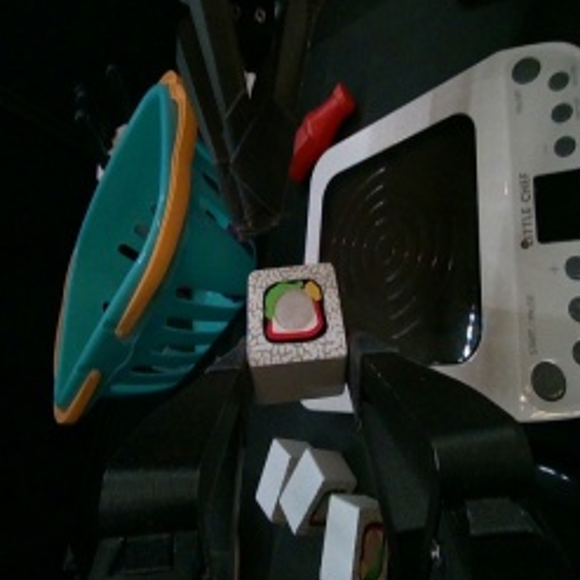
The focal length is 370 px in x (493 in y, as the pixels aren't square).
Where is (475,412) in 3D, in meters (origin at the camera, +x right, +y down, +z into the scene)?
(0.040, 0.020, 0.080)

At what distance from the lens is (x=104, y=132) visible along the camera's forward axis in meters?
0.440

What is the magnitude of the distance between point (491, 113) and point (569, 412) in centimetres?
12.5

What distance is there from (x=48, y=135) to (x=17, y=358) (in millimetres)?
254

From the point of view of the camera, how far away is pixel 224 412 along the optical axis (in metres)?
0.092

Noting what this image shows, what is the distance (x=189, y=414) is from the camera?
8.9 centimetres

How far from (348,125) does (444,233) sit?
0.155 metres

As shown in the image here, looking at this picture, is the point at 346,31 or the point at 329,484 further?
the point at 346,31

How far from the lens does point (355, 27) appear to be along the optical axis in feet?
1.187

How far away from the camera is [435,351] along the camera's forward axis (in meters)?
0.202

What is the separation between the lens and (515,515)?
7.0cm

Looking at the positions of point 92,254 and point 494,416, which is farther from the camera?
point 92,254

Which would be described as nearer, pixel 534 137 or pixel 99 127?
pixel 534 137

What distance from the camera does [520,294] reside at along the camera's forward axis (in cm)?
17.7

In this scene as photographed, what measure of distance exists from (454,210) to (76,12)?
1.937ft

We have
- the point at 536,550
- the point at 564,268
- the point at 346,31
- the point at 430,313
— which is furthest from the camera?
the point at 346,31

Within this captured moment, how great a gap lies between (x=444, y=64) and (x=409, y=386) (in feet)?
0.811

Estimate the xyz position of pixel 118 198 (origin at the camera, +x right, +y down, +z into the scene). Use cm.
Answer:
(-20.7, -8.3, 43.6)

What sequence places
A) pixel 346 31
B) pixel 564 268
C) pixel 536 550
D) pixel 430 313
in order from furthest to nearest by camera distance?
1. pixel 346 31
2. pixel 430 313
3. pixel 564 268
4. pixel 536 550

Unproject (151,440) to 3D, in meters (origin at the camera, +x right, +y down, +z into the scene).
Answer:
(-0.030, 0.025, 0.079)

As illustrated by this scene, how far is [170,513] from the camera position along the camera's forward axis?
0.069m

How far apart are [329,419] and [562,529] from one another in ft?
0.472

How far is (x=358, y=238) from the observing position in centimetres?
25.9
